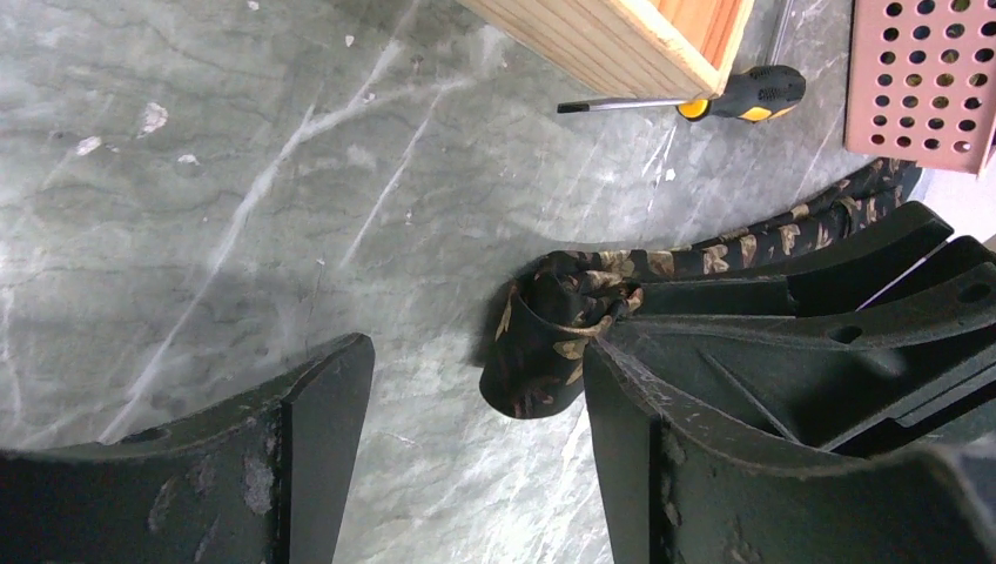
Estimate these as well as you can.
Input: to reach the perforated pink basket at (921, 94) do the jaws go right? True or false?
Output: True.
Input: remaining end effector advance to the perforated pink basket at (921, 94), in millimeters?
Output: 222 mm.
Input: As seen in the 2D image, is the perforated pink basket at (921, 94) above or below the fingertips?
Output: Above.
